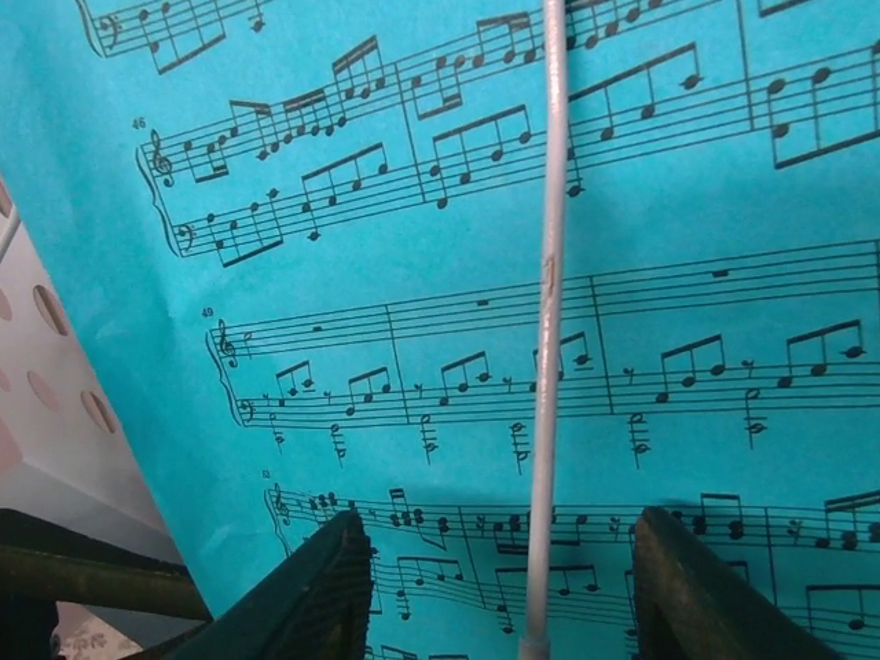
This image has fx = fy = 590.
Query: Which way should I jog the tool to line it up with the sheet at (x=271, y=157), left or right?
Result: Left.
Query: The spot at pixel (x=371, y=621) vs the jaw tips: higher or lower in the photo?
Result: Lower.
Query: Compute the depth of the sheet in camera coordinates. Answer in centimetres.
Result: 9.9 centimeters.
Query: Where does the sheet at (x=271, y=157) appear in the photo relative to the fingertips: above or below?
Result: Above.
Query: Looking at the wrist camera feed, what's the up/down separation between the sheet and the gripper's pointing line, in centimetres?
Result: Up 5.6 centimeters.
